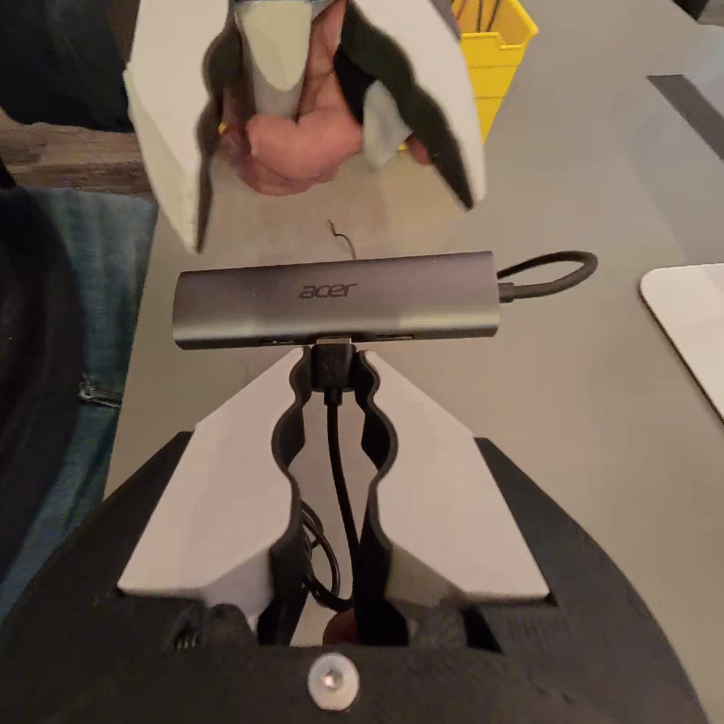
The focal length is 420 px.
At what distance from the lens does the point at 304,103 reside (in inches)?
7.90

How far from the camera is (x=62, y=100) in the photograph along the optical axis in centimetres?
27.8

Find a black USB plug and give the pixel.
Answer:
(333, 363)

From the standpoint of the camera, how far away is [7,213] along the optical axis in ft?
1.09

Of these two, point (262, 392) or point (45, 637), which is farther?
point (262, 392)

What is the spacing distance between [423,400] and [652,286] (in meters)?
0.35

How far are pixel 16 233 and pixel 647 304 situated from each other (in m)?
0.51

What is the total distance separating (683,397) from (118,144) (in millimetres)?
1960

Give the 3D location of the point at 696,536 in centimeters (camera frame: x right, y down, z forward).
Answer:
(19.7, 10.6, 25.7)

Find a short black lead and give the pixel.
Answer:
(590, 265)

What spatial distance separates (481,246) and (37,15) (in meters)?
0.34

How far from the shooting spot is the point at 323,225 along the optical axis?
1.282ft

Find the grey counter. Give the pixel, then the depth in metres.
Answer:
(562, 408), 0.300 metres

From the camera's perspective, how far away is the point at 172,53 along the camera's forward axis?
0.425 feet

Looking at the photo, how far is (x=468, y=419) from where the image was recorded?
0.29 metres

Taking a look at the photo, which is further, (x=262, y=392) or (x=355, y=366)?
(x=355, y=366)

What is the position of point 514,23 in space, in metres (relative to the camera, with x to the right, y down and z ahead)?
(0.134, -0.303, 0.418)

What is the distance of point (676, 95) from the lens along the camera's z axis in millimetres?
564

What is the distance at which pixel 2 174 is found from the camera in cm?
67.4
